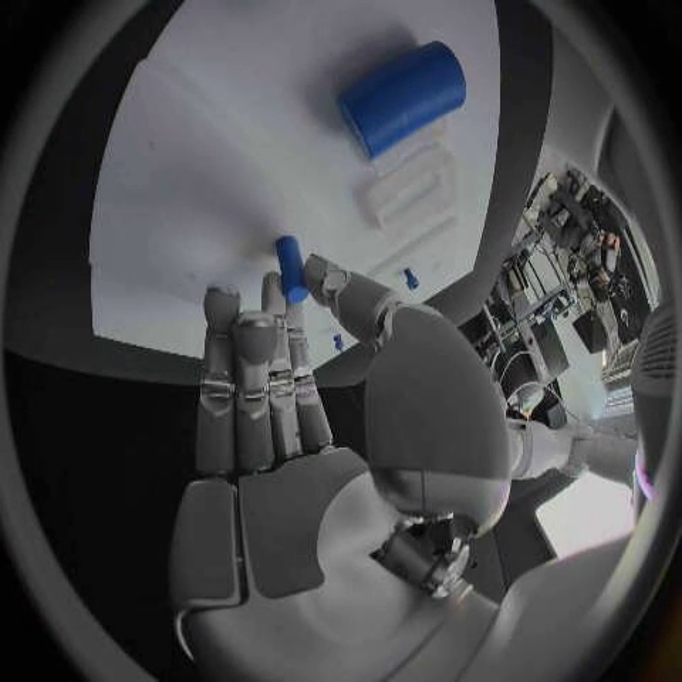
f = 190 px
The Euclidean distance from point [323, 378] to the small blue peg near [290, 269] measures 444 millimetres.
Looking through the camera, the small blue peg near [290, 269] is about 118 millimetres away.
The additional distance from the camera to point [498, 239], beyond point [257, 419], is 147 millimetres.
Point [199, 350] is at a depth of 212 millimetres.
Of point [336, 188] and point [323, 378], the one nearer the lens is point [336, 188].
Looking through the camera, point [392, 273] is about 210 millimetres away.
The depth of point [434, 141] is 97 millimetres.
